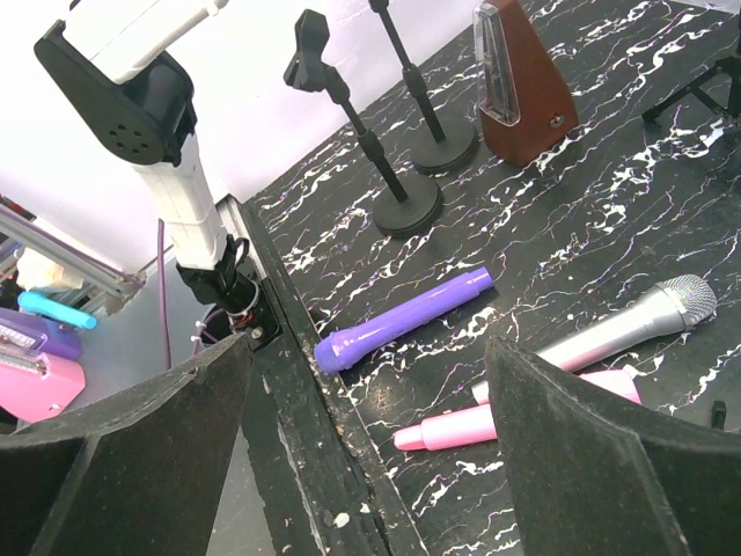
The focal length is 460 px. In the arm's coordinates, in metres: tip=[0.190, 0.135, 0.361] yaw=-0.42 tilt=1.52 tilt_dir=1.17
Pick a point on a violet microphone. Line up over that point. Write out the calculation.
Violet microphone: at (338, 352)
Spot straight below the gripper: (543, 519)
Offset right in the image: about -0.190 m
Offset up in the image: about 0.189 m
Image right, in the arm's axes = (cos(yaw), sin(yaw)) = (cos(-0.42), sin(-0.42)) = (0.913, -0.408)
Image up, in the arm's axes = (-sin(yaw), cos(yaw)) = (0.408, 0.913)
Move = offset right * image right + offset up * image up = -0.190 * (0.913, -0.408) + 0.189 * (0.408, 0.913) = (-0.096, 0.250) m
Goal = tip + move = (0.190, 0.135) + (-0.096, 0.250) = (0.094, 0.385) m
Distance to move = sqrt((-0.096)^2 + 0.250^2) = 0.268 m
Already lined up (within 0.02 m)? 0.268 >= 0.02, so no
